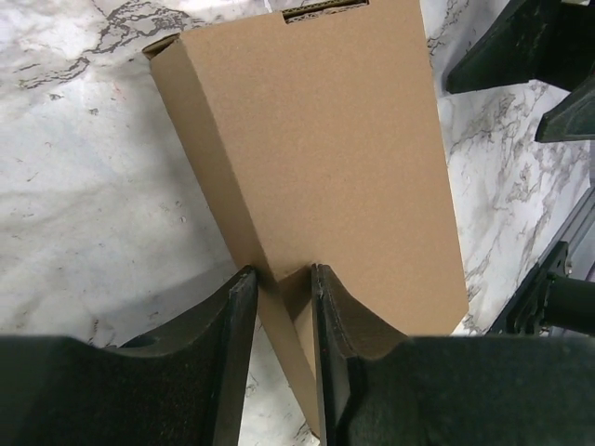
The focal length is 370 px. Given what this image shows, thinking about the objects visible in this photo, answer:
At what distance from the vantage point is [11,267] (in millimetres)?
109

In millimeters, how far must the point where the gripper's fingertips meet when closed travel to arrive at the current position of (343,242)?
30

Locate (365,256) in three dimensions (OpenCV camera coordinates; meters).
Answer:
(0.030, 0.013, 0.169)

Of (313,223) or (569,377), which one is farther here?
(313,223)

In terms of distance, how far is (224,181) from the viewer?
0.421 ft

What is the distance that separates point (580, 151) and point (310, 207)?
0.570 m

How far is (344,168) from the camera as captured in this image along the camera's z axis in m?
0.153

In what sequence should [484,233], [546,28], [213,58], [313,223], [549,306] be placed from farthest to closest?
[549,306] → [484,233] → [546,28] → [313,223] → [213,58]

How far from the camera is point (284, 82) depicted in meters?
0.129

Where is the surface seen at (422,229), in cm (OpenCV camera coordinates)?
(6.6, 0.1, 19.9)

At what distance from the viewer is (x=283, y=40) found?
126mm

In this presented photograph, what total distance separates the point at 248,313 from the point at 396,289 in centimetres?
9.6

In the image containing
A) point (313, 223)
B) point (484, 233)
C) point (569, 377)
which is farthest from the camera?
point (484, 233)

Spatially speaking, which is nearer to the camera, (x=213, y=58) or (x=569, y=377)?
(x=569, y=377)

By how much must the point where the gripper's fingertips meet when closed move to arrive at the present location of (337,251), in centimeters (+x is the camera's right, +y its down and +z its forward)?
(2.3, -0.8, 0.7)

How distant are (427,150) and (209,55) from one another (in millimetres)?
126

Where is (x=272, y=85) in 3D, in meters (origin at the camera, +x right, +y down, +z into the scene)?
(-0.010, -0.049, 0.126)

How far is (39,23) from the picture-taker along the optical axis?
0.107 m

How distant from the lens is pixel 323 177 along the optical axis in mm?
146

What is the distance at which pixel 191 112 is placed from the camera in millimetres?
122

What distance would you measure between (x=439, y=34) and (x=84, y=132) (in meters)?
0.235

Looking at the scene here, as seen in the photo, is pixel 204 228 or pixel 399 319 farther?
pixel 399 319

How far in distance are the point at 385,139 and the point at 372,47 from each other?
0.130 ft

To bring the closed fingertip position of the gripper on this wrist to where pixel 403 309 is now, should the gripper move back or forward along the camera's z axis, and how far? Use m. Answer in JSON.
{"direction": "forward", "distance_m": 0.046}

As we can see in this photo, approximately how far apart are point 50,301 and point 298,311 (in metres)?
0.086

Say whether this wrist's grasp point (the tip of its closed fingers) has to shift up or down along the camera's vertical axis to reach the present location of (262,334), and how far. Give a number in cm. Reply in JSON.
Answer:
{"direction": "down", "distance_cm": 3.2}

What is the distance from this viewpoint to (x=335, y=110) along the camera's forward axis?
0.146m
